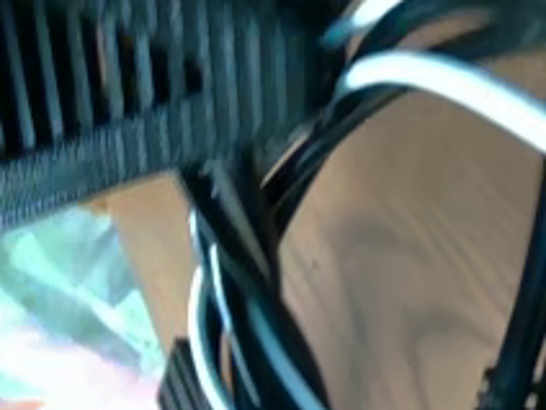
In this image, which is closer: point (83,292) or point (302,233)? point (302,233)
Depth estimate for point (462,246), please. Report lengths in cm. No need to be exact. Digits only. 38
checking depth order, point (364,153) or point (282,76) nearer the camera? point (282,76)
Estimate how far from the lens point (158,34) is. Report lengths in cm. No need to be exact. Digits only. 12
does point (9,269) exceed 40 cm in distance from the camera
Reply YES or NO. YES
